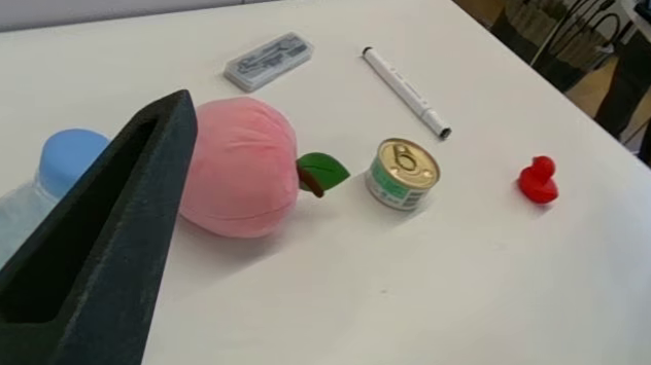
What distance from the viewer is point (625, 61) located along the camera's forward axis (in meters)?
2.114

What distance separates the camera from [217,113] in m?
0.520

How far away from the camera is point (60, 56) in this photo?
61.6 cm

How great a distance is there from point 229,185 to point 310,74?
0.931ft

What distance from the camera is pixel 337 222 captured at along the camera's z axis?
1.947ft

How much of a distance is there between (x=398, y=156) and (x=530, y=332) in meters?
0.199

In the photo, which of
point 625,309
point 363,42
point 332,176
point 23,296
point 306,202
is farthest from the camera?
point 363,42

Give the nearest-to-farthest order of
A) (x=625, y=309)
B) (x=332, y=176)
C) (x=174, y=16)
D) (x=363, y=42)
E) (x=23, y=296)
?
(x=23, y=296) < (x=332, y=176) < (x=625, y=309) < (x=174, y=16) < (x=363, y=42)

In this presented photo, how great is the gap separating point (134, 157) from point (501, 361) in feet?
1.642

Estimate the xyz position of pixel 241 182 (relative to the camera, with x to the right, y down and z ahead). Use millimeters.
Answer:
(-59, -1, 490)

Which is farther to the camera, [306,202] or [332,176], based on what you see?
[306,202]

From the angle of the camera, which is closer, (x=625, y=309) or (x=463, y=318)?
(x=463, y=318)

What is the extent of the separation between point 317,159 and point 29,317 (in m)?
0.468

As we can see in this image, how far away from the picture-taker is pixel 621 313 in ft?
2.118

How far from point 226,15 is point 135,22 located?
108 mm

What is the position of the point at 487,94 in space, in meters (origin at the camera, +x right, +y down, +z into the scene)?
(0.217, -0.118, 0.862)

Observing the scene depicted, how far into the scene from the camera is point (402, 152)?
0.625 metres

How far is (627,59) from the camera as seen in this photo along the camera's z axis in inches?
82.70

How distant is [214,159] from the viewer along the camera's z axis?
0.494 metres

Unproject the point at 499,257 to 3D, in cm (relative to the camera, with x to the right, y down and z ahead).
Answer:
(17.0, 7.3, 64.0)

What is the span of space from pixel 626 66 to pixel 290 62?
1.763m

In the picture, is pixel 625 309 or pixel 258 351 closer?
pixel 258 351

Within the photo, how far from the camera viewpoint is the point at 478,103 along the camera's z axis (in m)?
0.834
